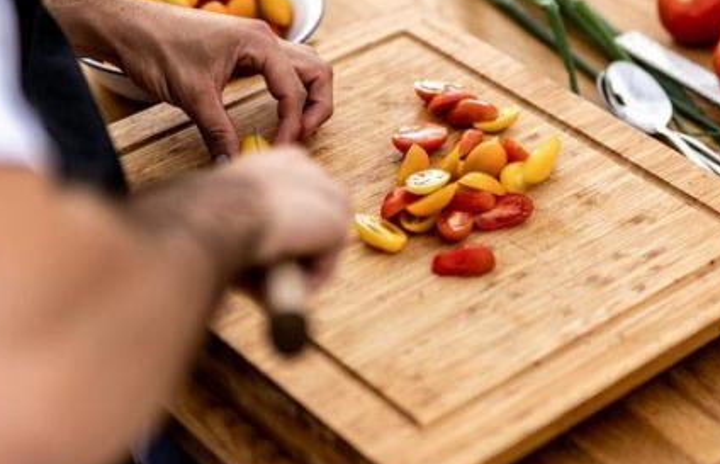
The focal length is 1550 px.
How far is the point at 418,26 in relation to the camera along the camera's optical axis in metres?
1.54

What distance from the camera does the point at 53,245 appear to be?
0.66 metres

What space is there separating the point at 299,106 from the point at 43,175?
0.70m

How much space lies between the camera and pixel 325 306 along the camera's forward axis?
1.19m

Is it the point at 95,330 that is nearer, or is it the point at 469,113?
the point at 95,330

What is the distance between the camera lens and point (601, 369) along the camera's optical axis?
1.12m

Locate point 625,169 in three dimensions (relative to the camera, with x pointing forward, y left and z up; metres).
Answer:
(1.34, -0.23, 0.05)

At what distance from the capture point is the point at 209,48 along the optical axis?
1347 mm

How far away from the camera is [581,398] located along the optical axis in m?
1.09

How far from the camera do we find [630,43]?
1.62 metres

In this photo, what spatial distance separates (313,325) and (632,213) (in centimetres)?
30

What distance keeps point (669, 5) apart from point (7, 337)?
45.5 inches

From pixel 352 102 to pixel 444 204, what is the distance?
8.7 inches

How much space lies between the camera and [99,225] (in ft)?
2.26

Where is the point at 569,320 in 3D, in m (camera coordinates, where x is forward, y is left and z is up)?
(1.16, -0.16, -0.07)

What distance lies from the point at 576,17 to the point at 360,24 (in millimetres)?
273

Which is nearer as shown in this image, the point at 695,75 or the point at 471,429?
the point at 471,429

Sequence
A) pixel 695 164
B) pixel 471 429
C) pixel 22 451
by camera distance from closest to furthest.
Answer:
1. pixel 22 451
2. pixel 471 429
3. pixel 695 164

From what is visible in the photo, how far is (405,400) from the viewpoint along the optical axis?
43.0 inches

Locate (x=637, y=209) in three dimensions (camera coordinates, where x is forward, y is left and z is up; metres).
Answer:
(1.29, -0.23, 0.02)

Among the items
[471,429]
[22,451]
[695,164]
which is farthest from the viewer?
[695,164]

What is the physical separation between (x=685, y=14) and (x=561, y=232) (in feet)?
1.62

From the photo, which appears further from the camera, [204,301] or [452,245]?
[452,245]
